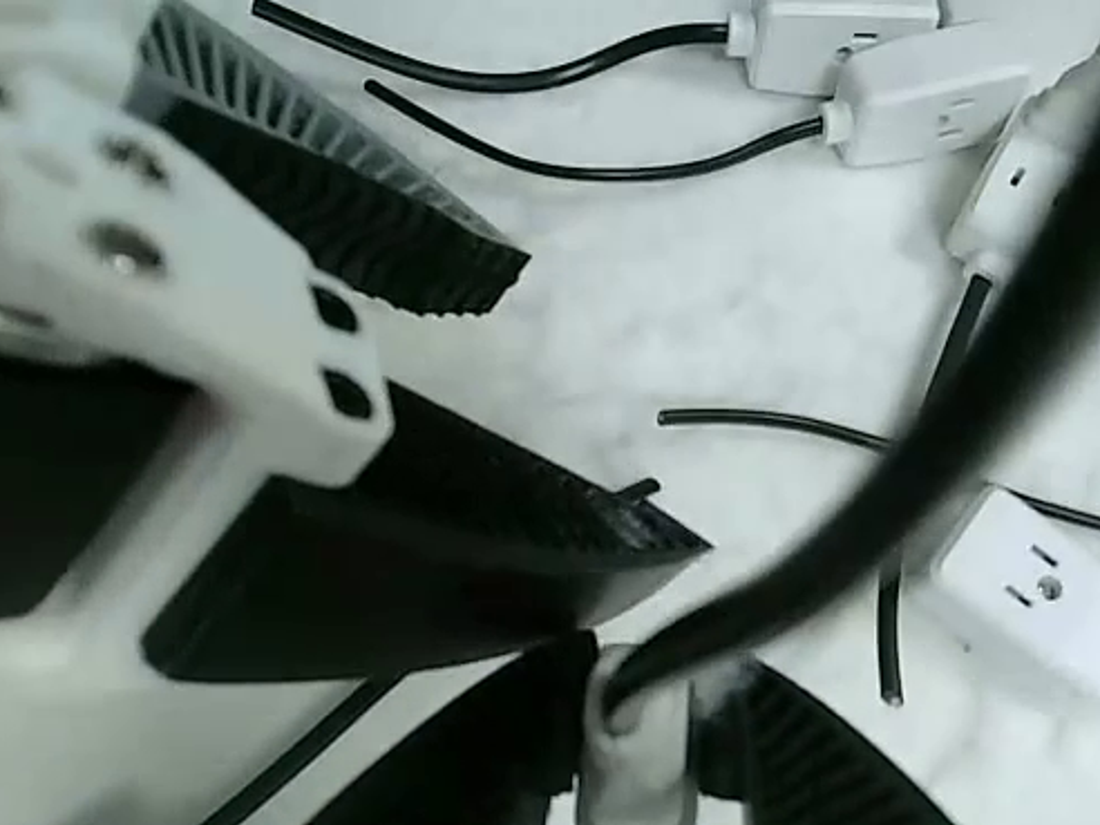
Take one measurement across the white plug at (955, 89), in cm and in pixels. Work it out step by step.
Actual size: about 5.3 cm
Endpoints: (823, 117), (1029, 74)
Size in the image = sqrt((1029 - 823)^2 + (117 - 74)^2) = 210 px
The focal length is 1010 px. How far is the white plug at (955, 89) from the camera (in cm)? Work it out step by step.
Distance from the camera = focal length * actual size / size in the image = 1010 * 5.3 / 210 = 25.5 cm
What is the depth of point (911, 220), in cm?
27.5
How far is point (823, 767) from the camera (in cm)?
10.9
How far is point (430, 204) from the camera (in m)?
0.125
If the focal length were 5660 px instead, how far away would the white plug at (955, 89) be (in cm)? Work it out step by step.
Distance from the camera = focal length * actual size / size in the image = 5660 * 5.3 / 210 = 142.8 cm
